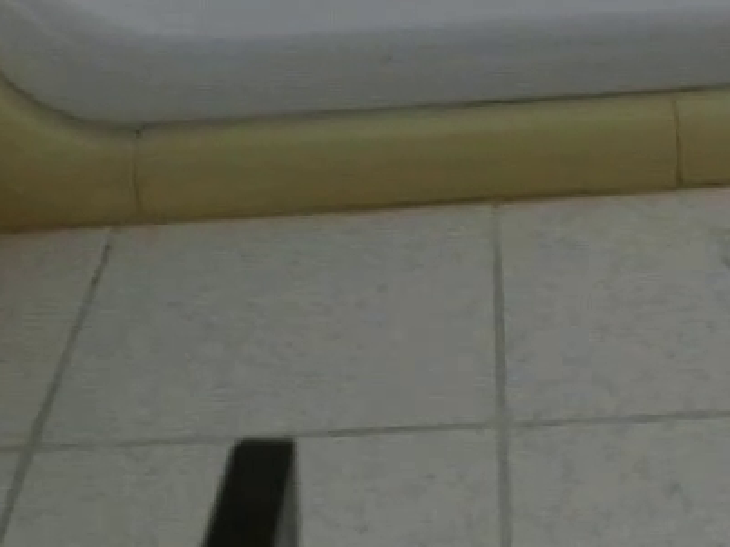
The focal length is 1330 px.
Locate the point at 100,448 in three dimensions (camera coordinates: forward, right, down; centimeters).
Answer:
(30.3, -6.0, 4.0)

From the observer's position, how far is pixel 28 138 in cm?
38.0

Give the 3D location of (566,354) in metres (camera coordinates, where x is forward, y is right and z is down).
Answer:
(0.313, 0.048, 0.019)

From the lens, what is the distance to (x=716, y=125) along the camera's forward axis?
0.364 metres

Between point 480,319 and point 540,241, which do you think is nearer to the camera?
point 480,319

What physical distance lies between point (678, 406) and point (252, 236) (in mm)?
132

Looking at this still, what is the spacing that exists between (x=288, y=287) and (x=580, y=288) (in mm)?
75

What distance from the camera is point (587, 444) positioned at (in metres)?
0.287

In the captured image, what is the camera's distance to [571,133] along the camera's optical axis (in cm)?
36.9

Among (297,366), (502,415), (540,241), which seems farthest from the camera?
(540,241)

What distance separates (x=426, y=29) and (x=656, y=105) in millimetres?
67

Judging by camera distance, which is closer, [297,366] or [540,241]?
[297,366]

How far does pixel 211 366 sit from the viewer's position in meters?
0.324

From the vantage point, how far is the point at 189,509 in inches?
11.22

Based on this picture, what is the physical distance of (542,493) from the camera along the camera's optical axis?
278 mm

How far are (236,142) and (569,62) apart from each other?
96mm

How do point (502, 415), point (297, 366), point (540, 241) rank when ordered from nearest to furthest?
point (502, 415) → point (297, 366) → point (540, 241)

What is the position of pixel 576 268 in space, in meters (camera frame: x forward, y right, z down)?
(0.341, 0.055, -0.001)

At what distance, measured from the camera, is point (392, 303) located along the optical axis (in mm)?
337

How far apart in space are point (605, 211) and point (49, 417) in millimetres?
156

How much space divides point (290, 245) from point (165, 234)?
38 mm

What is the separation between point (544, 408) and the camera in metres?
0.299
